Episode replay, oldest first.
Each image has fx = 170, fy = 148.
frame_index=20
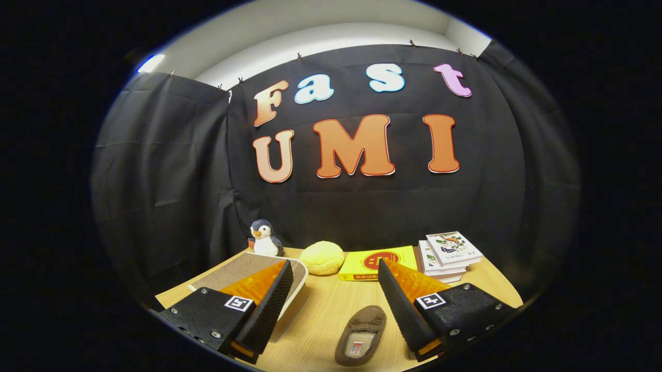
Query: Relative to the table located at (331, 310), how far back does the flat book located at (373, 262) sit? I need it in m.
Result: 0.178 m.
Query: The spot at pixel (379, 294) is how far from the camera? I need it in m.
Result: 0.430 m.
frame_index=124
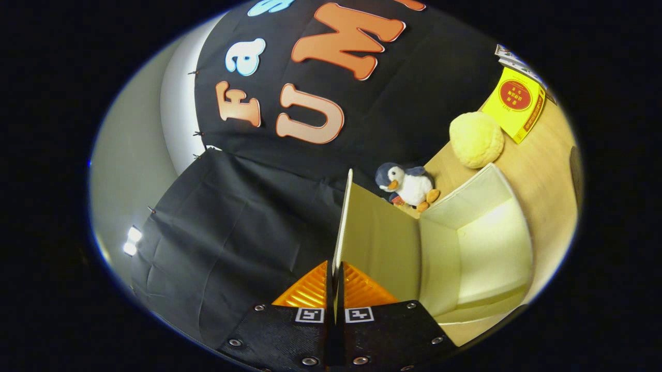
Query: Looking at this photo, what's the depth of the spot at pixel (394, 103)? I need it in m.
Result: 0.505 m.
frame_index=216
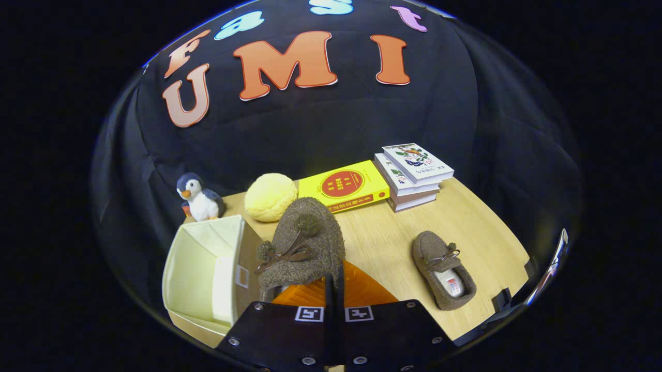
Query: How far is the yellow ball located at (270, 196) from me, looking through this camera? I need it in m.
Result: 0.426 m.
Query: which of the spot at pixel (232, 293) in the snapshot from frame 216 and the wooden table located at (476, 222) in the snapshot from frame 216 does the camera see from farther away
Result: The wooden table located at (476, 222) in the snapshot from frame 216.
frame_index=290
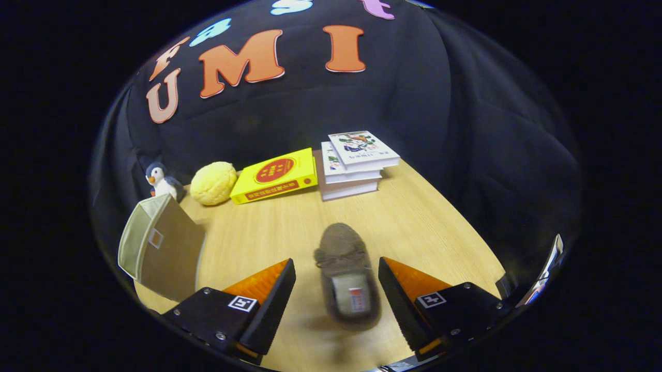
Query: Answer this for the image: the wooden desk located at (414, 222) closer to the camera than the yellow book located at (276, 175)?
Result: Yes.
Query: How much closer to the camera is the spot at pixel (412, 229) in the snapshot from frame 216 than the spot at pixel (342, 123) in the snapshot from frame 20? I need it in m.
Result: 0.334 m.
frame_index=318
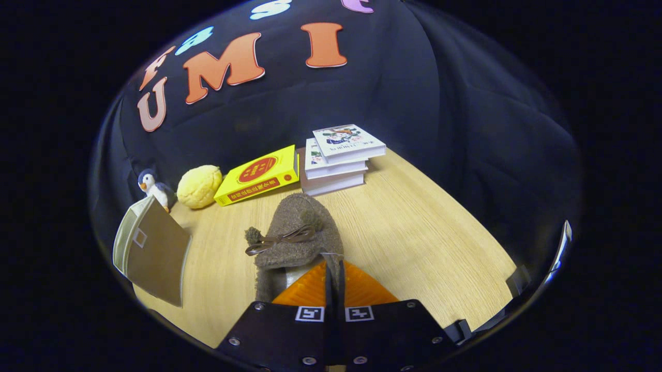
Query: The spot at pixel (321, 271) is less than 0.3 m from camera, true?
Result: Yes.
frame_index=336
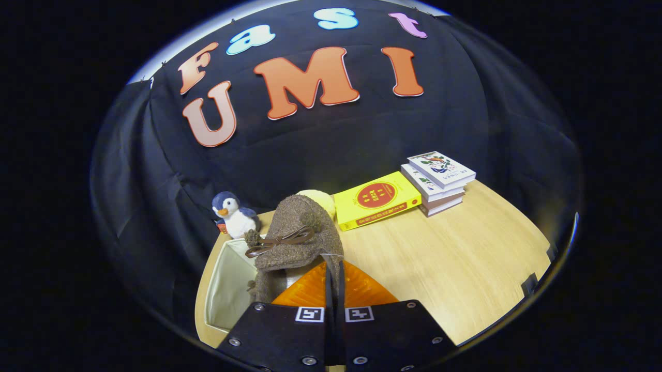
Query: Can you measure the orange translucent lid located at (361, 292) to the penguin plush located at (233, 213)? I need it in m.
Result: 0.554 m.
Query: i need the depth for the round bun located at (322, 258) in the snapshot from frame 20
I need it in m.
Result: 0.543 m.
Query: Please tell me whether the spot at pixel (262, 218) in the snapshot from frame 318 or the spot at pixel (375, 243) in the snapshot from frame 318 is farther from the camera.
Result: The spot at pixel (262, 218) in the snapshot from frame 318.
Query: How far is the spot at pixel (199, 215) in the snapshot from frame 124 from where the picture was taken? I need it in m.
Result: 0.692 m.
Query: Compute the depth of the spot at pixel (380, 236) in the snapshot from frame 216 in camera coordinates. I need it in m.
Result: 0.408 m.
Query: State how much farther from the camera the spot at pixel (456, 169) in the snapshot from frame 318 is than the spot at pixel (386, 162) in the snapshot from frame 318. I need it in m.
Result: 0.166 m.
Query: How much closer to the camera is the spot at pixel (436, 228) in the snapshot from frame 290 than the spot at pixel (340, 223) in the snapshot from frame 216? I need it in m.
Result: 0.123 m.
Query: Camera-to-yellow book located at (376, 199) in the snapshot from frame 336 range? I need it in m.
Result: 0.526 m.
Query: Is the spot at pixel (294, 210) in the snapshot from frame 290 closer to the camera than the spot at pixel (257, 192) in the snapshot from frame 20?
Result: Yes.
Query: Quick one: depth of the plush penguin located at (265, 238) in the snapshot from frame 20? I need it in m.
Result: 0.666 m.
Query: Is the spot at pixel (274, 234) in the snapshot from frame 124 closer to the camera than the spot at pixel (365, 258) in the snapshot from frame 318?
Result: No.
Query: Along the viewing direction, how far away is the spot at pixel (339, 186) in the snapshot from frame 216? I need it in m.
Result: 0.506 m.
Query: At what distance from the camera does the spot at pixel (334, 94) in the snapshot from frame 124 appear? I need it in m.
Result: 0.523 m.
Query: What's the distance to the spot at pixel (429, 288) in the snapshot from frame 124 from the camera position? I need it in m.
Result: 0.204 m.
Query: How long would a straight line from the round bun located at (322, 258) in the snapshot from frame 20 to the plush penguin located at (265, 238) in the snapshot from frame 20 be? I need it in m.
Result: 0.290 m.
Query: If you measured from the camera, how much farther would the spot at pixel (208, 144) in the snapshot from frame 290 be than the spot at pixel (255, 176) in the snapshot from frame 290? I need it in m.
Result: 0.086 m.
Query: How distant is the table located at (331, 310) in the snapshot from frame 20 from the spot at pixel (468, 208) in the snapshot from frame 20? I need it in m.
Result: 0.780 m.
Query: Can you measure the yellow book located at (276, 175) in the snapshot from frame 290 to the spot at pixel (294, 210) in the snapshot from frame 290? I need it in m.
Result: 0.127 m.
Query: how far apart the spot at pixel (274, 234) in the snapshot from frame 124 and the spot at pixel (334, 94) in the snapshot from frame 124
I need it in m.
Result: 0.771 m.
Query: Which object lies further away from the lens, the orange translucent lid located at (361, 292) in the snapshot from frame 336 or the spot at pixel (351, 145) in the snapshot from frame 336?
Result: The spot at pixel (351, 145) in the snapshot from frame 336.
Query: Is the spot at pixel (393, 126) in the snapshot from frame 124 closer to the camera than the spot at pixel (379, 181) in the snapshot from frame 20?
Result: Yes.
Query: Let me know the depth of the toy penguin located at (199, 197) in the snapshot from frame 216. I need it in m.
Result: 0.433 m.
